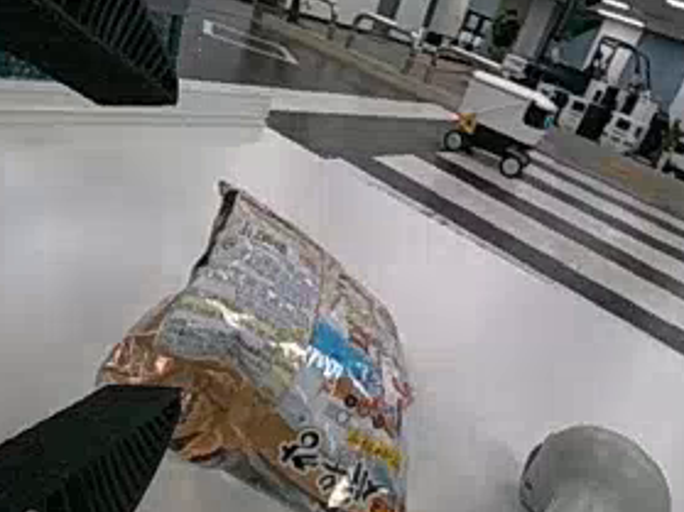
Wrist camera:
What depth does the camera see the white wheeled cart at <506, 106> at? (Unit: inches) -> Close to 170.4in.
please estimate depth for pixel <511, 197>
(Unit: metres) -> The depth is 3.975m.
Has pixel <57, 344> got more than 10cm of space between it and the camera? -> yes
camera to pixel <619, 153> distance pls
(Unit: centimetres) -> Maybe 809.9cm.
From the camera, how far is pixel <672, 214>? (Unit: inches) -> Maybe 218.3in.
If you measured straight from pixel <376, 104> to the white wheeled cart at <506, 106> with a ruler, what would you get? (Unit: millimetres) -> 1608mm
